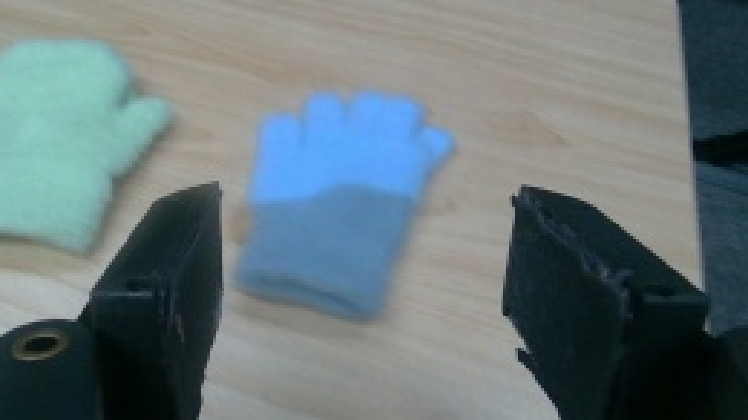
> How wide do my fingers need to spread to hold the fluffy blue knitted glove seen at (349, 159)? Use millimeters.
Approximately 70 mm
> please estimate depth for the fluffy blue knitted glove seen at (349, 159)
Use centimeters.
Approximately 28.0 cm
